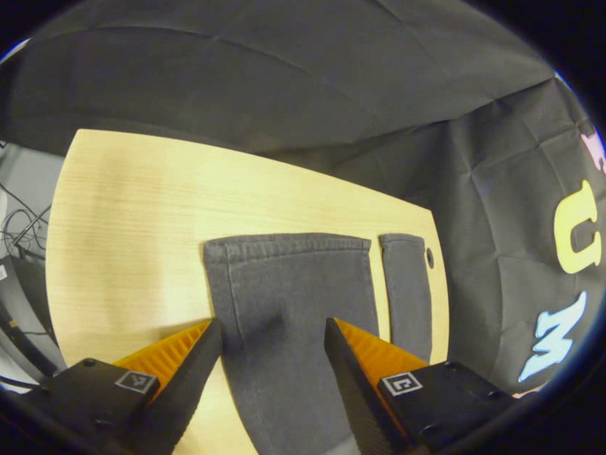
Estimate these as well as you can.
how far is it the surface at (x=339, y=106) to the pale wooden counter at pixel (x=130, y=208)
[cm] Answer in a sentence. The surface at (x=339, y=106) and the pale wooden counter at pixel (x=130, y=208) are 97.1 centimetres apart.
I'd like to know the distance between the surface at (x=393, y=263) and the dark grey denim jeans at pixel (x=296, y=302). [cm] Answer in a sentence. Going straight from the surface at (x=393, y=263) to the dark grey denim jeans at pixel (x=296, y=302) covers 26.2 centimetres.
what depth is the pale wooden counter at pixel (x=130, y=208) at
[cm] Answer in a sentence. The range from the camera to the pale wooden counter at pixel (x=130, y=208) is 15.4 centimetres.
